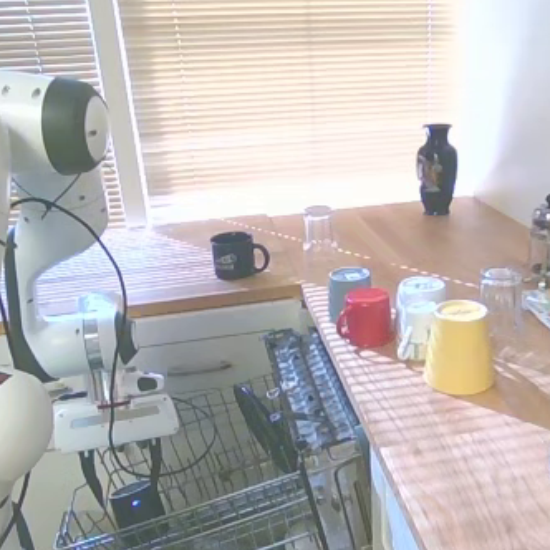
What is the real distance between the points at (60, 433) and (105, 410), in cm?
8.0
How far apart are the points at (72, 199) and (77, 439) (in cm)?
44.5
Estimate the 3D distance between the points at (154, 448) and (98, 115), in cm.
60.6
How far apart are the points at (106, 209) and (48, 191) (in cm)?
8.8
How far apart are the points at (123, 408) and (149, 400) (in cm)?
4.5
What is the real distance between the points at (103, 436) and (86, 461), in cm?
5.0
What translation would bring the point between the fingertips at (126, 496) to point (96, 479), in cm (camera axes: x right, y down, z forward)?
-4.3, -3.4, -2.1
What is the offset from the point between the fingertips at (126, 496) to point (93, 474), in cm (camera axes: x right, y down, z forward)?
-4.8, -4.2, -2.3
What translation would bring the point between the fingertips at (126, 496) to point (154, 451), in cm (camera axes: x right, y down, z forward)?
4.7, -7.6, 0.2
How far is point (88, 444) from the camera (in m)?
1.065
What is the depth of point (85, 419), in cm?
106.7
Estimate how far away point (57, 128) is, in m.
0.654
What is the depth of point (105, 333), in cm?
96.4
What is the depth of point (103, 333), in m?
0.963
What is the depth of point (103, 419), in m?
1.074
